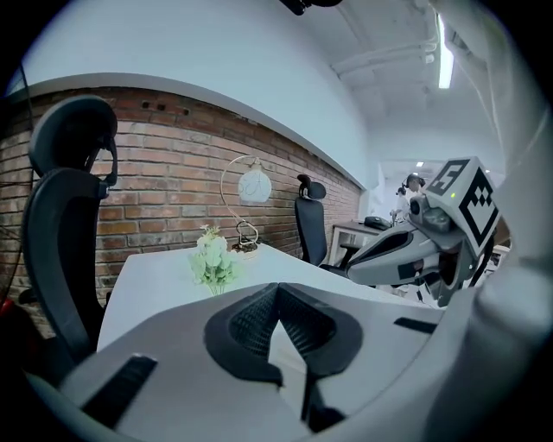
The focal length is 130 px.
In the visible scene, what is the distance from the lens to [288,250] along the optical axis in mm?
1067

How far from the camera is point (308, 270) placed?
0.43 meters

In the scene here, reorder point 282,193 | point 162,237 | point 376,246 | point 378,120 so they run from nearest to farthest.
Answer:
1. point 376,246
2. point 162,237
3. point 282,193
4. point 378,120

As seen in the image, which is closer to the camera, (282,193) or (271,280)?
(271,280)

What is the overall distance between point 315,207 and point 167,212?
3.084ft

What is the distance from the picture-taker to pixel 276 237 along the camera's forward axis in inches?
37.57

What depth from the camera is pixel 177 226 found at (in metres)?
0.50

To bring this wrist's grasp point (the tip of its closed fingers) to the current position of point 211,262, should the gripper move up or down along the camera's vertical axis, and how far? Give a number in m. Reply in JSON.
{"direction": "down", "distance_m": 0.049}

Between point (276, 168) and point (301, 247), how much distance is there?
73.5cm

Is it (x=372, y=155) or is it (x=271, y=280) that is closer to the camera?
(x=271, y=280)

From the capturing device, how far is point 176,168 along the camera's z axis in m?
0.46

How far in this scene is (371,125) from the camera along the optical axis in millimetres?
2292

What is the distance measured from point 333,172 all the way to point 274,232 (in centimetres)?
115.0

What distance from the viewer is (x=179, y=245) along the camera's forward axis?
0.51 meters

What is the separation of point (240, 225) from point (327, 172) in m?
1.15

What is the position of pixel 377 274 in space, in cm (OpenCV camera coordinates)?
(9.6, 5.2, 10.4)

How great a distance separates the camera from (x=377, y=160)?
244.8 cm

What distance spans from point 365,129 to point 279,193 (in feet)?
9.06

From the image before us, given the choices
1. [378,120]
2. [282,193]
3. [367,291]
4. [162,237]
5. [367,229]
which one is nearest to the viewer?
[367,291]

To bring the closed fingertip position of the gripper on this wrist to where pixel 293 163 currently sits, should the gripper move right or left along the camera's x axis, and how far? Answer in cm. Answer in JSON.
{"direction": "right", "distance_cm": 10.5}

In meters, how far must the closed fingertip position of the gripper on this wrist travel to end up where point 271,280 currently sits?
0.28

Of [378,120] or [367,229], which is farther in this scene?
[378,120]

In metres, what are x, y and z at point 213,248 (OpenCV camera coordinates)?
(-0.166, 0.070, 0.307)

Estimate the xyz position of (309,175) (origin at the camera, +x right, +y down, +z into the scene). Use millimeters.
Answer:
(283, -415, 1142)

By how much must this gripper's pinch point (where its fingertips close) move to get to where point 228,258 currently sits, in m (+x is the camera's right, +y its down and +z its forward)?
(-0.139, 0.046, 0.210)

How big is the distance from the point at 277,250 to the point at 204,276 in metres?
0.36

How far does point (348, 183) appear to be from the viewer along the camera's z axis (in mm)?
1957
